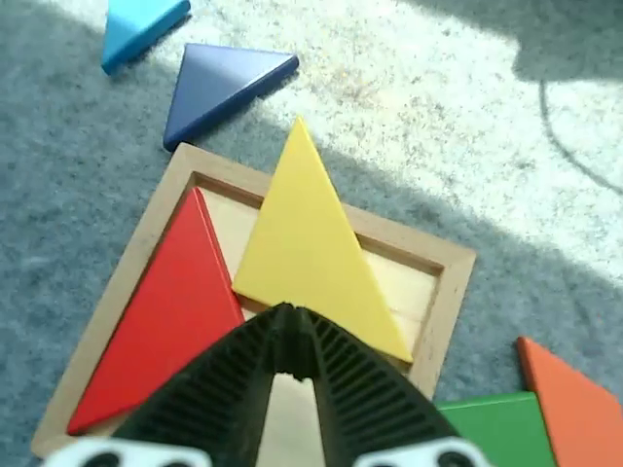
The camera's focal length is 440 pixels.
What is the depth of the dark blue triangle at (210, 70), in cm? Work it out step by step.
Real span: about 3.5 cm
Opposite edges: (193, 43), (237, 112)
Span in pixels = sqrt((237 - 193)^2 + (112 - 43)^2) = 82 px
Distance from the camera = focal length * real span / span in pixels = 440 * 3.5 / 82 = 18.8 cm
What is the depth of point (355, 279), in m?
0.153
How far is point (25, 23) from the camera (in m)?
0.200
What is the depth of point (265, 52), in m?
0.185
